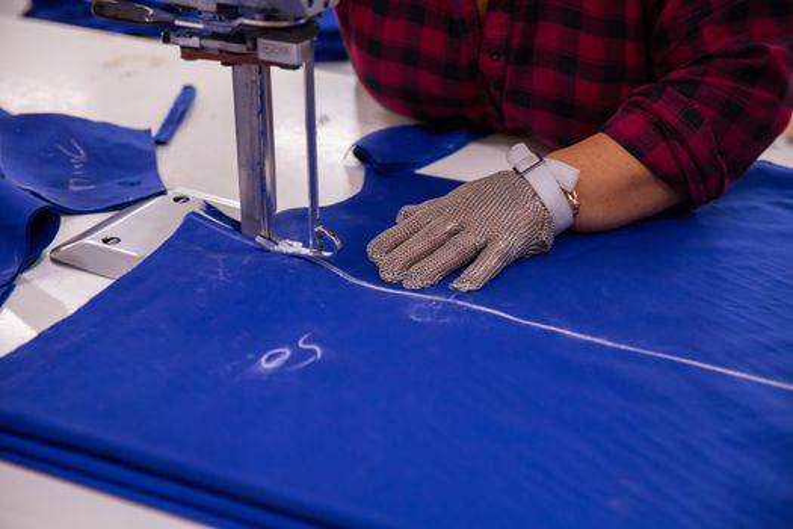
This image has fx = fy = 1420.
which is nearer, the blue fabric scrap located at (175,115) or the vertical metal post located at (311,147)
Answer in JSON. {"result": "vertical metal post"}
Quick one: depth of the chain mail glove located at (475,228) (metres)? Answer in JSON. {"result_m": 1.22}
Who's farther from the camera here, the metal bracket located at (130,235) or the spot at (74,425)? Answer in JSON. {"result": "metal bracket located at (130,235)"}
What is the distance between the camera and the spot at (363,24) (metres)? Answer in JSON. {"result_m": 1.47}
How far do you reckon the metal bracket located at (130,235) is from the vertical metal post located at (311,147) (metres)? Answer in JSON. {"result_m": 0.19}
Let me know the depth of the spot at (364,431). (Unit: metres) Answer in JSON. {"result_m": 1.02}
